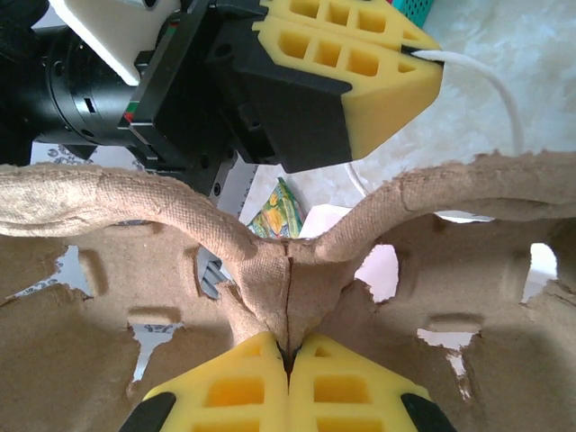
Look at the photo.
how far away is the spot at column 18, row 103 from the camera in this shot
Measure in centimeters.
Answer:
16.1 cm.
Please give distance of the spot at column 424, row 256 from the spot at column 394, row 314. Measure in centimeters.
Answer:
2.1 cm.
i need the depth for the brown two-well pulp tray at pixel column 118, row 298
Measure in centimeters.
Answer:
11.2 cm.
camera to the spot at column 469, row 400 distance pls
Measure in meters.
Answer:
0.106 m.
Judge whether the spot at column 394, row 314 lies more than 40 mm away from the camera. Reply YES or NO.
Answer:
YES.
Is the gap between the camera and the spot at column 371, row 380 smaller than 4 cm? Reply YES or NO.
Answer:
NO.
